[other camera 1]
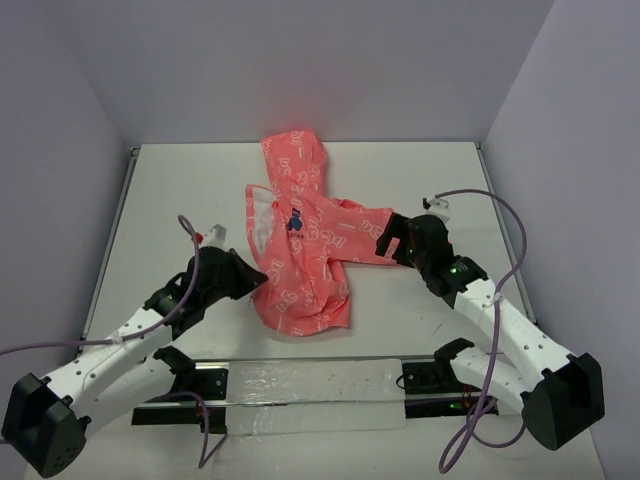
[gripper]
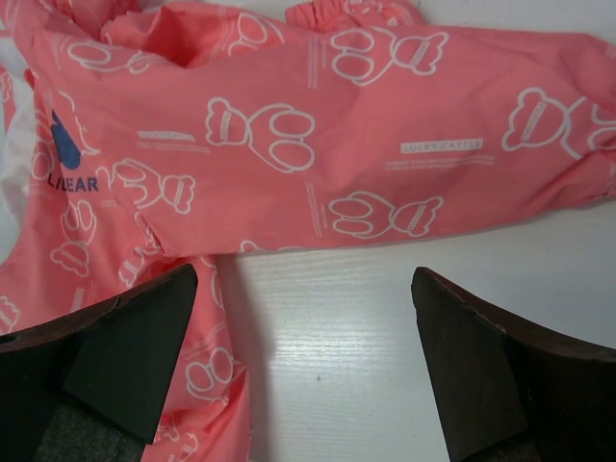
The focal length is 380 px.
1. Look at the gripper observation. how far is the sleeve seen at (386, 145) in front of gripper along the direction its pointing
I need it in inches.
3.5
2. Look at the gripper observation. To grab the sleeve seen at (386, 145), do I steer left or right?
right
